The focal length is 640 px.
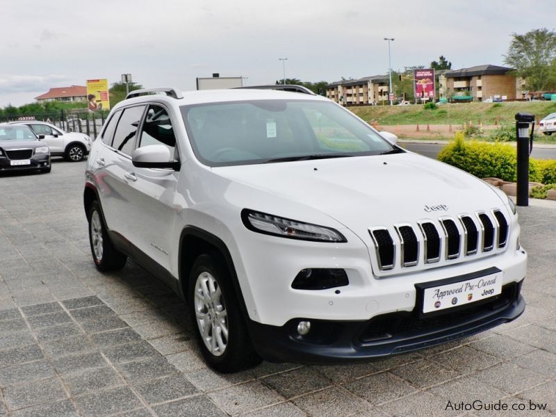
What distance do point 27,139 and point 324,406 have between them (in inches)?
717

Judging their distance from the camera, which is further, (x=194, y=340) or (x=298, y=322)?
(x=194, y=340)

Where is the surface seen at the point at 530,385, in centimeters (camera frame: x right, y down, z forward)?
(138, 97, 352)

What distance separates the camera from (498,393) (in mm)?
3439

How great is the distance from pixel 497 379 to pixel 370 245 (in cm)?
119

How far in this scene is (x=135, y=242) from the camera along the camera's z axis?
5.04 meters

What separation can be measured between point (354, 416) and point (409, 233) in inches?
37.7

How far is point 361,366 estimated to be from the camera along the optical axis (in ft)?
12.7

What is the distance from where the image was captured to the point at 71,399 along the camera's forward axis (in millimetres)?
3533

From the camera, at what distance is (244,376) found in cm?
377

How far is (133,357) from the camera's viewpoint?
413 centimetres

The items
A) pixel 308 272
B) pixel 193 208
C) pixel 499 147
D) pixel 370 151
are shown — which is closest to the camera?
pixel 308 272

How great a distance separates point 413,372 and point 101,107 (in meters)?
51.9

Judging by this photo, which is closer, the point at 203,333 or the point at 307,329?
the point at 307,329

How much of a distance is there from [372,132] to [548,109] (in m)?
56.2

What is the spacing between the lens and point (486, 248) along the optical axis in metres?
3.53

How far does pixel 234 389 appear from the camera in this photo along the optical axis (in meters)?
3.60

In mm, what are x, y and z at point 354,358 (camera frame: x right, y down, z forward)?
(379, 743, 3178)

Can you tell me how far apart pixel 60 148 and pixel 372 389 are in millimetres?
20892

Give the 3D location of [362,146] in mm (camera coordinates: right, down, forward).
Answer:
(614, -447, 4680)

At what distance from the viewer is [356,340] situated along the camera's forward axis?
10.6 feet

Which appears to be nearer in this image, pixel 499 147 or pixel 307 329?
pixel 307 329

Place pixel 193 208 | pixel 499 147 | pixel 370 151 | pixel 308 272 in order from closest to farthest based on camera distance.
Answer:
pixel 308 272, pixel 193 208, pixel 370 151, pixel 499 147
